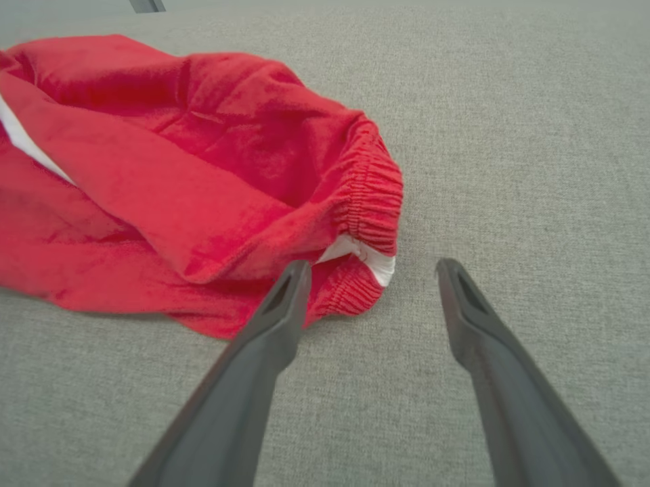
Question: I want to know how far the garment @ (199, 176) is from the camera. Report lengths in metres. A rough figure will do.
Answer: ~0.15 m

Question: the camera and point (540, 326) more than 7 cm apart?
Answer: Yes

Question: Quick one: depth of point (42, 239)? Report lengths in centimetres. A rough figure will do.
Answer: ~18 cm

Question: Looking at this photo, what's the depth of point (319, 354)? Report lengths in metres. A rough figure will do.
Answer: ~0.14 m

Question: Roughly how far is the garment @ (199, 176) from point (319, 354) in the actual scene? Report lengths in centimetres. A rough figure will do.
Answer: ~9 cm

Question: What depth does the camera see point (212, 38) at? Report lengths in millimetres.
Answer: ~289 mm

